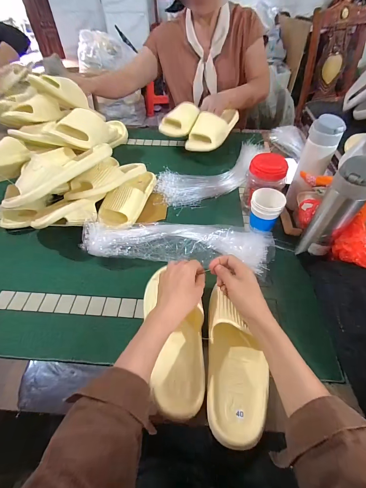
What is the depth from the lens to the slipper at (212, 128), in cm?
81.5
